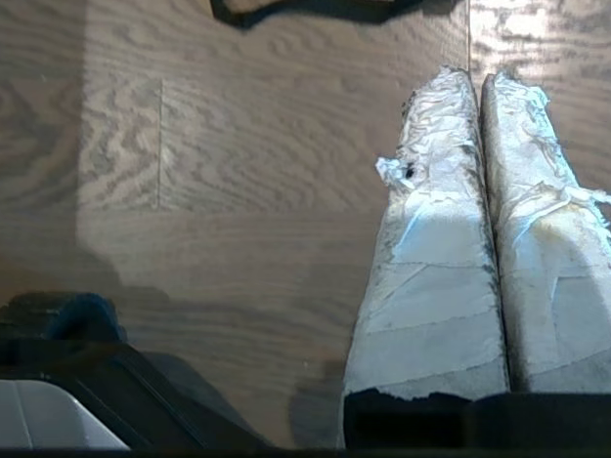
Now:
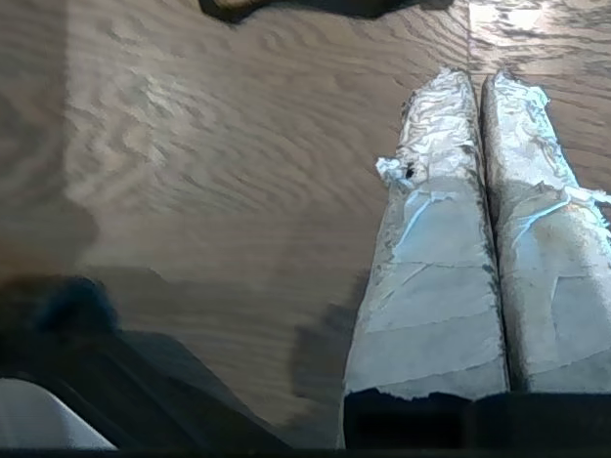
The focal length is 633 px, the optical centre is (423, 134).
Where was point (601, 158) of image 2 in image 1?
[597, 157]
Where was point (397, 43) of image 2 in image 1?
[400, 47]
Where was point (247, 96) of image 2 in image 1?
[257, 97]
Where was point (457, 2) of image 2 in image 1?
[457, 8]
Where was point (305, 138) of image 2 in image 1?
[312, 137]
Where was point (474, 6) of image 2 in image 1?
[474, 12]
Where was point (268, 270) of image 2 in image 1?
[274, 266]
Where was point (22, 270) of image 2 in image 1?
[35, 267]
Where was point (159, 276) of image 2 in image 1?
[168, 273]
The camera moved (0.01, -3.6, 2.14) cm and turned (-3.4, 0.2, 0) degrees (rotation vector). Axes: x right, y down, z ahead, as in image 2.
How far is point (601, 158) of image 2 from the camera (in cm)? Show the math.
Same point in image 1: (597, 157)
Lens distortion: small
Corrected for the turn = (597, 157) rotated by (3.4, -0.2, 0) degrees = (595, 119)
Shift in y = 119 - 158 = -39 px
Pixels from centre = 119 - 134 = -15 px
Depth = (focal length · move down - pixels from centre · move ahead) / shift = (633 · (-3.6) - (-15) · 2.14) / (-39) = (-2278.8 - (-32.1)) / (-39) = -2246.7 / (-39) = 57.6 cm
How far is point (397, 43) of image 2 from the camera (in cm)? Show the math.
Same point in image 1: (400, 47)
Lens distortion: small
Corrected for the turn = (400, 47) rotated by (3.4, -0.2, 0) degrees = (398, 8)
Shift in y = 8 - 43 = -35 px
Pixels from centre = 8 - 134 = -126 px
Depth = (focal length · move down - pixels from centre · move ahead) / shift = (633 · (-3.6) - (-126) · 2.14) / (-35) = (-2278.8 - (-269.64)) / (-35) = -2009.16 / (-35) = 57.4 cm
